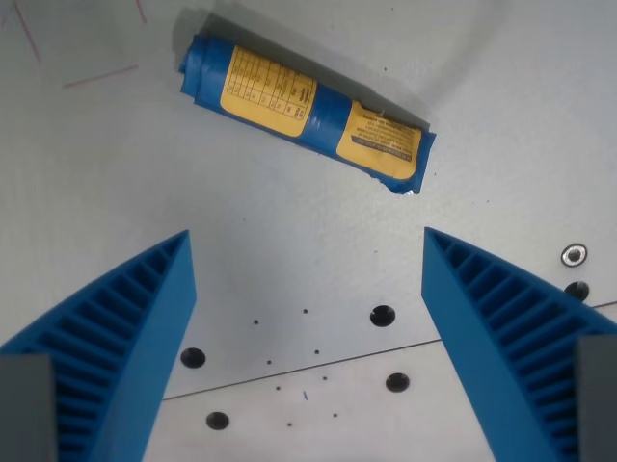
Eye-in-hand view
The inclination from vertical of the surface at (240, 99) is 73°.
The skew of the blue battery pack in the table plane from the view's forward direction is 62°.
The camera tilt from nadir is 24°.
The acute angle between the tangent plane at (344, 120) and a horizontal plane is 14°.
